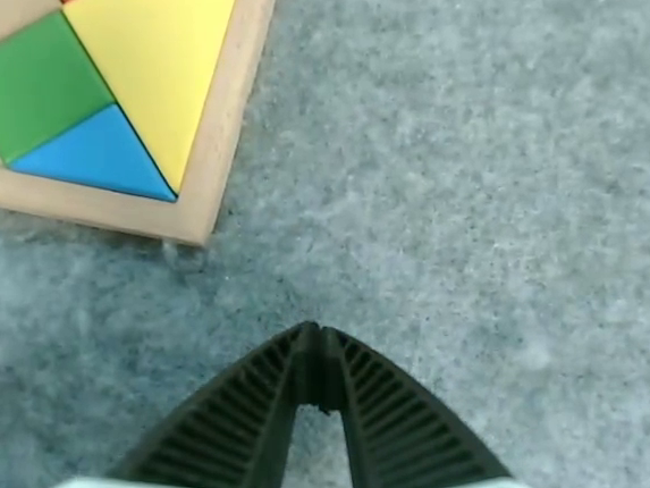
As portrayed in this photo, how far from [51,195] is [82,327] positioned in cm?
3.7

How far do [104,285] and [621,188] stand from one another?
151 millimetres

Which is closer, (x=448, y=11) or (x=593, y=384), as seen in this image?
(x=593, y=384)

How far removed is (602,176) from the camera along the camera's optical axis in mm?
148

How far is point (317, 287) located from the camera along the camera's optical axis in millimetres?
144

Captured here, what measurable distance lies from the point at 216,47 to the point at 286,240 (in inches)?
2.38

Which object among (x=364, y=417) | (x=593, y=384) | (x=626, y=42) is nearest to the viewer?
(x=364, y=417)

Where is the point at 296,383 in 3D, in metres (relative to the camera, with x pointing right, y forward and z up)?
(-0.006, 0.111, -0.030)

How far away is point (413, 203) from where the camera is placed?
0.148 m

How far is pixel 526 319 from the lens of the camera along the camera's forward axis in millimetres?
140

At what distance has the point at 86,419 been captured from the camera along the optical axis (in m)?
0.139

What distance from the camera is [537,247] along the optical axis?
144 millimetres

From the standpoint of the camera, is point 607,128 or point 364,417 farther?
point 607,128

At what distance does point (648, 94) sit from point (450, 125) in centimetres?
6.2

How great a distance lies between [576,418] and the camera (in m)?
0.135

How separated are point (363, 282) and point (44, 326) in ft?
0.287

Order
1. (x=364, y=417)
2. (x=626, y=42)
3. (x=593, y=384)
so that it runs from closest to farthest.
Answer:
(x=364, y=417)
(x=593, y=384)
(x=626, y=42)

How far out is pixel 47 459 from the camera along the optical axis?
0.137m

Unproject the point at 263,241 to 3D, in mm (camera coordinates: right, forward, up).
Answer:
(-17, 147, 1)

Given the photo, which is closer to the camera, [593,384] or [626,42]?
[593,384]

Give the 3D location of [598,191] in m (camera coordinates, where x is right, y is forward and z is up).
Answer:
(0.080, 0.147, 0.016)

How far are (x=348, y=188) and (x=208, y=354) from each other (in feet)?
0.199

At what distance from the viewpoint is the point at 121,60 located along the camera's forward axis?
5.95 inches
